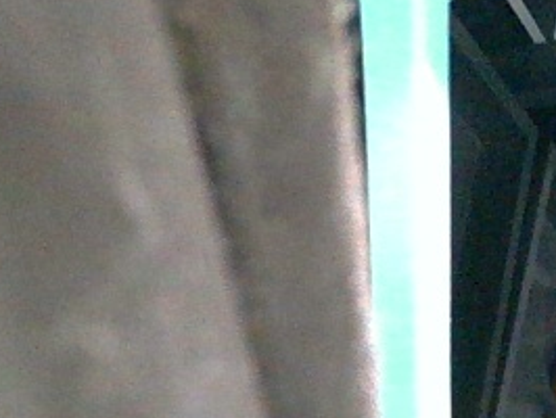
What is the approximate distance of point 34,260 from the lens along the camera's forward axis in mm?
70

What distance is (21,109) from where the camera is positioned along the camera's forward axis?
70mm

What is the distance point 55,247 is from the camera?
0.07m

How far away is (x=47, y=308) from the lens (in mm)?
70
